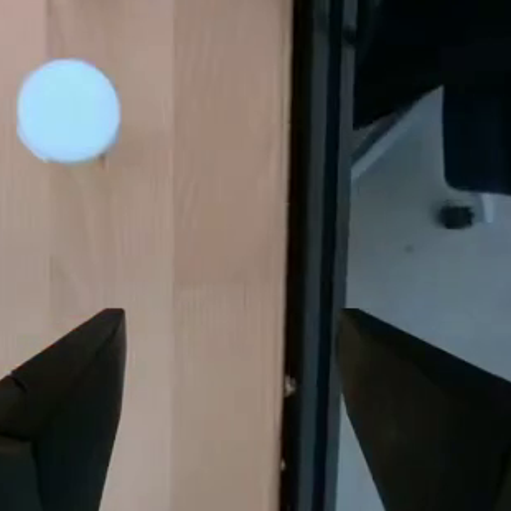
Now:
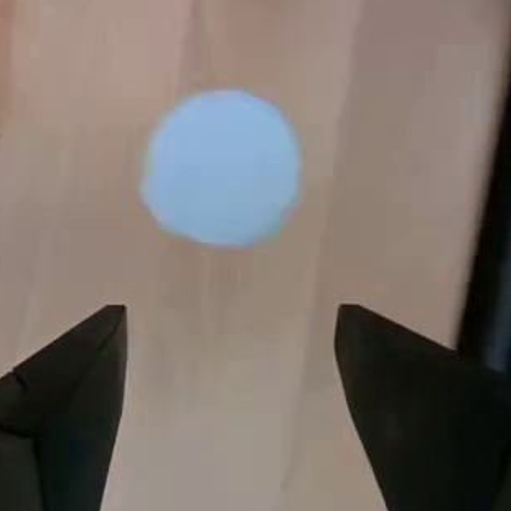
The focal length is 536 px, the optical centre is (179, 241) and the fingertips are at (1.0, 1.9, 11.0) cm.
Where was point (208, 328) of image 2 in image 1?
[100, 280]
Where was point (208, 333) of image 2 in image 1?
[100, 284]
